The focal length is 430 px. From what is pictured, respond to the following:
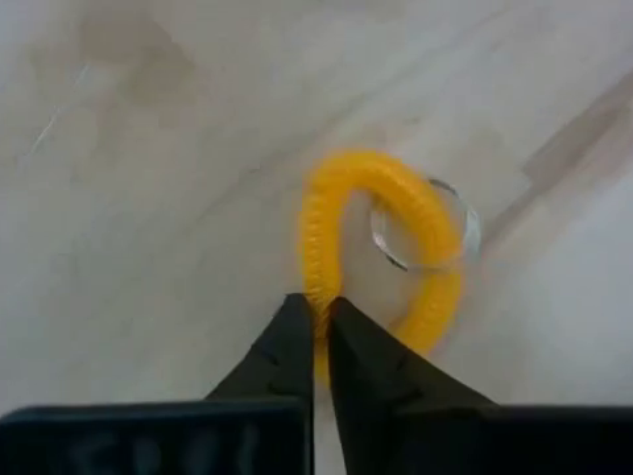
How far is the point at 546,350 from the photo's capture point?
0.134 metres

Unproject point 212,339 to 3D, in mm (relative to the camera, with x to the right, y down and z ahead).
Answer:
(-28, 27, 111)

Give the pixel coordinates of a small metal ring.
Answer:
(425,227)

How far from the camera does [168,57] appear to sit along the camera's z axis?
0.317ft

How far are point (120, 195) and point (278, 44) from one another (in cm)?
5.3

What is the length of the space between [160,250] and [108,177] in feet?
0.069

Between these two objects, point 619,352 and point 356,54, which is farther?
point 619,352

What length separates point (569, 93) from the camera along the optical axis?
120 millimetres

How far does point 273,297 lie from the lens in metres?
0.112

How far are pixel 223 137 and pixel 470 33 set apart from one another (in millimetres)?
68

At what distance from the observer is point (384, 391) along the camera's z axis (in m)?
0.064

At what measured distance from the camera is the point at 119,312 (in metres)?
0.104

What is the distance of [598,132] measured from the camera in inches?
4.88

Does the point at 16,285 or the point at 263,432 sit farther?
the point at 16,285

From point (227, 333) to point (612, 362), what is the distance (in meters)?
0.121

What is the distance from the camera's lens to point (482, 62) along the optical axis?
0.371 feet

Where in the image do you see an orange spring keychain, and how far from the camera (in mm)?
(379,250), 116 mm

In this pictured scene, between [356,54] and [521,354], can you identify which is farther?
[521,354]

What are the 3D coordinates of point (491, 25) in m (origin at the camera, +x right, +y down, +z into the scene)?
(0.044, -0.054, 0.112)
